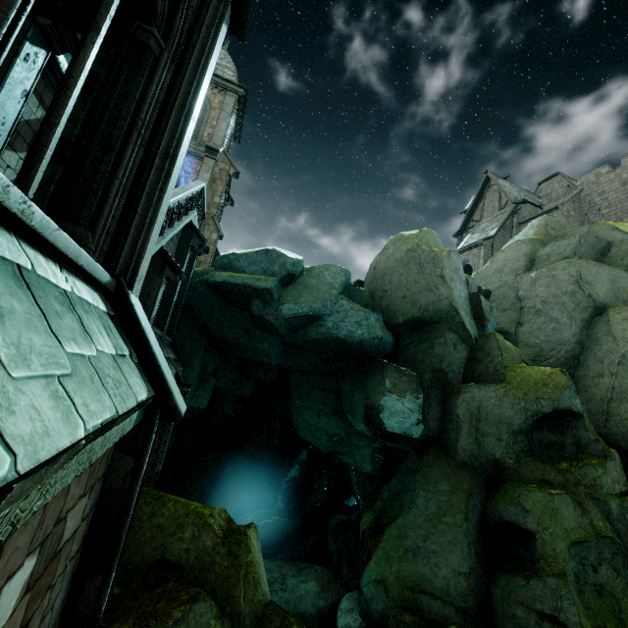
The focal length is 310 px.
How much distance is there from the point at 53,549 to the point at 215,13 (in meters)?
6.91

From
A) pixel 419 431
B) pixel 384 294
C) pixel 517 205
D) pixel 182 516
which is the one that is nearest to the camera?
pixel 182 516

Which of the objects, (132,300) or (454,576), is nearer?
(132,300)

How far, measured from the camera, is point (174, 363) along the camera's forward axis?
1177 centimetres

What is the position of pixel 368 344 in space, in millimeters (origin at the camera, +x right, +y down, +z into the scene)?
(2306, 1309, 13297)

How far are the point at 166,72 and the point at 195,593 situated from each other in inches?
263

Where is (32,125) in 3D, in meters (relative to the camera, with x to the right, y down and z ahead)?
(-5.93, -3.98, 6.62)

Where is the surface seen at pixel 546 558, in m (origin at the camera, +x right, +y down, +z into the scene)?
(6.33, 6.68, 8.56)

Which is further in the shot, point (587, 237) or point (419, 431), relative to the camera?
point (587, 237)

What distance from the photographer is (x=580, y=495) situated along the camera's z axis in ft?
32.1

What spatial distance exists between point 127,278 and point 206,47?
372 centimetres

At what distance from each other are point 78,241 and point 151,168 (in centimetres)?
162

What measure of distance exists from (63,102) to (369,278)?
13.8 metres

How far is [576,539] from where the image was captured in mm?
8828

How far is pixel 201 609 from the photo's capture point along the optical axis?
411cm

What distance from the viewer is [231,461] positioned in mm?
23156

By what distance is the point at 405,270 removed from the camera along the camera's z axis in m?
13.3

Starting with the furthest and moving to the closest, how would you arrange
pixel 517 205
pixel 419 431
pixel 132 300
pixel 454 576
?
pixel 517 205, pixel 419 431, pixel 454 576, pixel 132 300

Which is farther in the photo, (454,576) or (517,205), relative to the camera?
(517,205)

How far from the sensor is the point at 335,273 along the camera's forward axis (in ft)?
48.5

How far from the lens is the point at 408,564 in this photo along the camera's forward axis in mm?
10430

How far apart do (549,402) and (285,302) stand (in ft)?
34.5

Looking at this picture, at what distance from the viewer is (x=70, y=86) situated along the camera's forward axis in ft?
8.13
